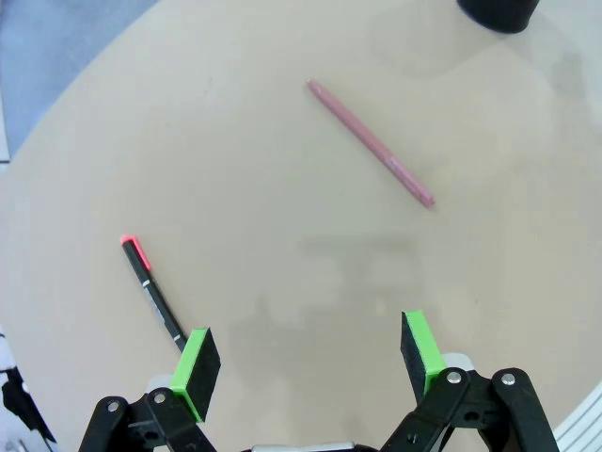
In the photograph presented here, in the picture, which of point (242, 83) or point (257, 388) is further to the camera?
point (242, 83)

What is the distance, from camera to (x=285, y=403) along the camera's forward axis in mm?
248

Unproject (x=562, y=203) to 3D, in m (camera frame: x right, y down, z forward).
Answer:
(0.216, -0.024, 0.228)

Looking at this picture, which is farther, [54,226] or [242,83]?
[54,226]

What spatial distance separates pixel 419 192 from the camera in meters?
0.244

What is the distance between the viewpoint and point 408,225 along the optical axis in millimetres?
249

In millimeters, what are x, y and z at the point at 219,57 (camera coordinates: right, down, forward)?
(-81, -167, 292)

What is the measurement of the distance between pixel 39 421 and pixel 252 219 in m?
0.399

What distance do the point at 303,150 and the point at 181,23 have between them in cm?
21.3

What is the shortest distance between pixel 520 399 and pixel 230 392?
0.765 feet

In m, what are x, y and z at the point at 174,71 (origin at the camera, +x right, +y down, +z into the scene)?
(-0.130, -0.161, 0.299)

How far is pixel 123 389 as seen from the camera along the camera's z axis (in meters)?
0.272

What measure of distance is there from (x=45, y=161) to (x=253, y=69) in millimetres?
274

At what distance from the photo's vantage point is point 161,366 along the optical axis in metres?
0.268

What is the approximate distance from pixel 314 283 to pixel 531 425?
197 millimetres

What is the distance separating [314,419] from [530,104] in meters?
0.324

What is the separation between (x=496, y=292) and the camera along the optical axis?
0.760 feet

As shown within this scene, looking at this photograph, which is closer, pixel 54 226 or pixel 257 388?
pixel 257 388

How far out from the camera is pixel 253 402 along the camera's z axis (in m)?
0.252

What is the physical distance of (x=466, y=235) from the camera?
9.47 inches

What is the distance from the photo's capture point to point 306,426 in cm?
24.3
